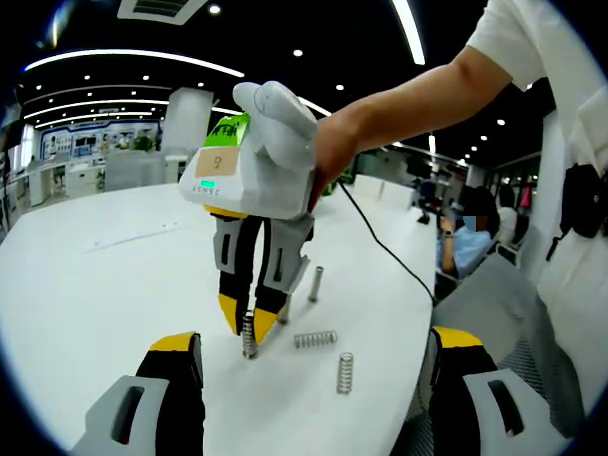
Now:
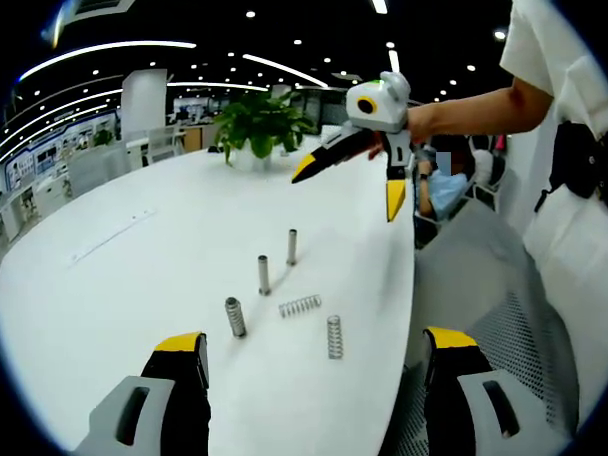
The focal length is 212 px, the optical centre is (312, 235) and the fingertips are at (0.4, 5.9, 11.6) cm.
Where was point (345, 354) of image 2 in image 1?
[353, 391]
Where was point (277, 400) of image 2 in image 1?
[277, 423]
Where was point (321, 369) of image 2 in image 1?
[328, 402]
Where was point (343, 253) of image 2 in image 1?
[364, 297]
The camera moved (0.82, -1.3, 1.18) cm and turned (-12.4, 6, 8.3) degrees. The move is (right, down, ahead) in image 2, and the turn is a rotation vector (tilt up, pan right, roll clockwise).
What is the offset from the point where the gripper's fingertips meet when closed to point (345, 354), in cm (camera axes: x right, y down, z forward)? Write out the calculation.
In image 1: (353, 391)
Lens distortion: too large to triangulate
Depth by eye: about 20.7 cm
Right of the camera: about 3.7 cm
Down from the camera: about 13.2 cm
Offset = (right, down, depth) - fingertips = (3.7, 13.2, 20.7) - (0.4, 5.9, 11.6) = (3.3, 7.3, 9.1) cm
Between the fingers? no
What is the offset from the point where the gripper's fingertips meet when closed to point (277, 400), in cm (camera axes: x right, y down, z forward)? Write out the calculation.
In image 1: (277, 423)
Lens distortion: too large to triangulate
Depth by eye: about 15.5 cm
Right of the camera: about -3.3 cm
Down from the camera: about 15.7 cm
Offset = (right, down, depth) - fingertips = (-3.3, 15.7, 15.5) - (0.4, 5.9, 11.6) = (-3.7, 9.8, 3.9) cm
Between the fingers? no
